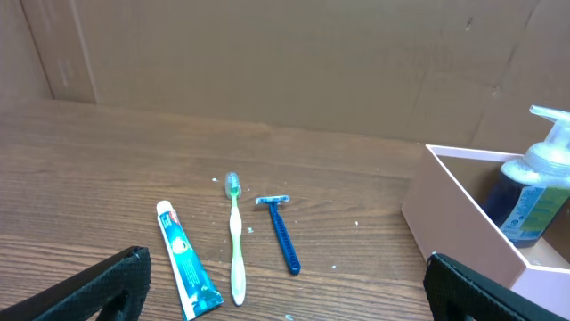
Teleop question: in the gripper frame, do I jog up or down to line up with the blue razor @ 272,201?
Shift down.

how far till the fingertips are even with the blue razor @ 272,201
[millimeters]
I'd say 241 mm.

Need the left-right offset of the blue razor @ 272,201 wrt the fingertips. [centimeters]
1.7 cm left, roughly.

